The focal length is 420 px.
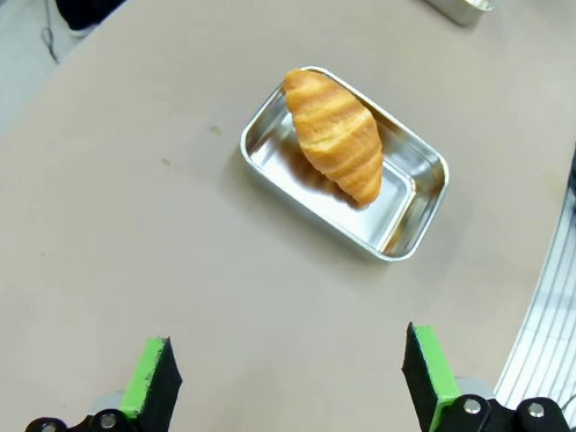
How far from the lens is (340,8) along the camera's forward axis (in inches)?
19.09

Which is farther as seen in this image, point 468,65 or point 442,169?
point 468,65

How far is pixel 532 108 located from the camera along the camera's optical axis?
524 mm

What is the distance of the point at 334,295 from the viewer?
395 millimetres

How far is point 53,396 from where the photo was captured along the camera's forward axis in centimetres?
31.4

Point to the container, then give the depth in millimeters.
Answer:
(412, 231), 401 millimeters

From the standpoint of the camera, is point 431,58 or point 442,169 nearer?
point 442,169

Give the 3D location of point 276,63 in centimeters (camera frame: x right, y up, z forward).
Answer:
(-1.2, 16.8, 44.3)

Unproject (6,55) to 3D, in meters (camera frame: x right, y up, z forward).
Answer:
(-1.074, 0.620, 1.276)

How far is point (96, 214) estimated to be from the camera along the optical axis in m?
0.36

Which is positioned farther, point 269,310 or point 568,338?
point 568,338

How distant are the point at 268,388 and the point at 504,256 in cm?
30.8

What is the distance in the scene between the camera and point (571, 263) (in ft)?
2.10

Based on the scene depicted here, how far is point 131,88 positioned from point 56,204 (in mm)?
140

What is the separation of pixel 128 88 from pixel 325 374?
0.34m

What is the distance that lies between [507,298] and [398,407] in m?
0.18

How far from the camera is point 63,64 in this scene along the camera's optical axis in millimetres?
389

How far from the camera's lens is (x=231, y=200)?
1.295 ft
